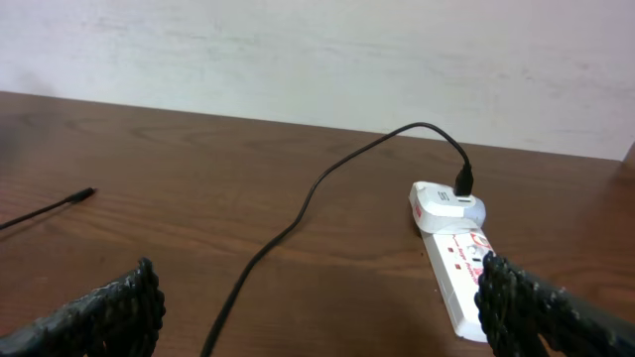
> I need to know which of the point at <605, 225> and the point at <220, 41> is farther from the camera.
the point at <220, 41>
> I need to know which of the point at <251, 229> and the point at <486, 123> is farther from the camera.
the point at <486, 123>
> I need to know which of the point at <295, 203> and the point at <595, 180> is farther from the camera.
the point at <595, 180>
